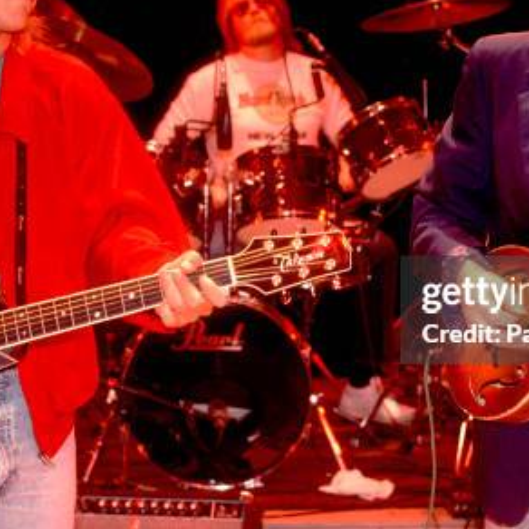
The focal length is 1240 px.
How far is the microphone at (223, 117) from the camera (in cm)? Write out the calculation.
Edge pixels: (220, 86), (226, 150)
Actual size across the view: about 35.1 cm
Apparent size = sqrt((226 - 220)^2 + (150 - 86)^2) = 64 px
Depth = focal length * actual size / apparent size = 1240 * 35.1 / 64 = 680.1 cm
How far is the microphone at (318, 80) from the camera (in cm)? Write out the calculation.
Edge pixels: (315, 63), (320, 100)
Actual size across the view: about 21.0 cm
Apparent size = sqrt((320 - 315)^2 + (100 - 63)^2) = 37 px
Depth = focal length * actual size / apparent size = 1240 * 21.0 / 37 = 703.8 cm
